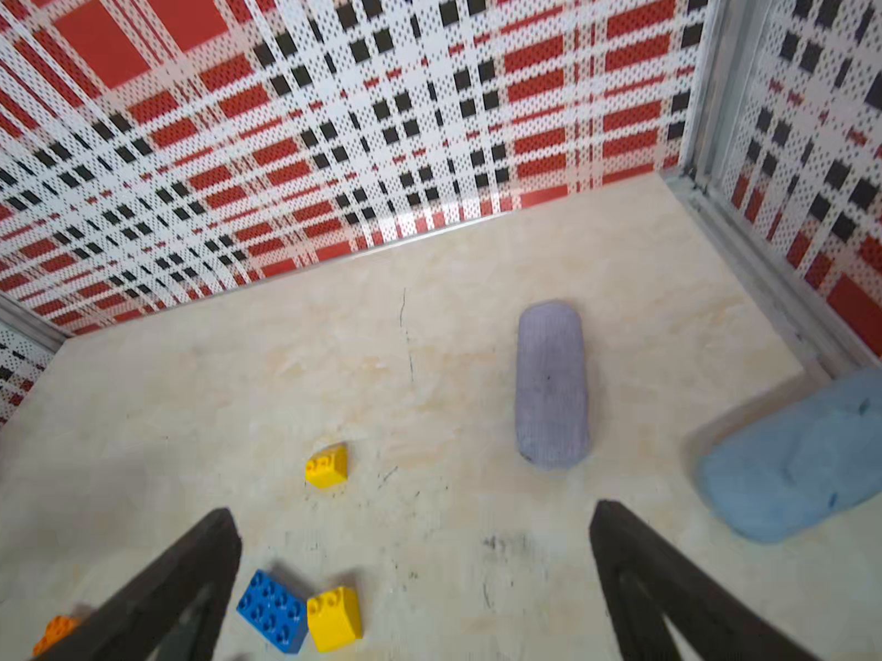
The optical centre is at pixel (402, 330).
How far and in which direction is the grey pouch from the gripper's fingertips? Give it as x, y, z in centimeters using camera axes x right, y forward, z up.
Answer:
(12.4, 23.4, 0.2)
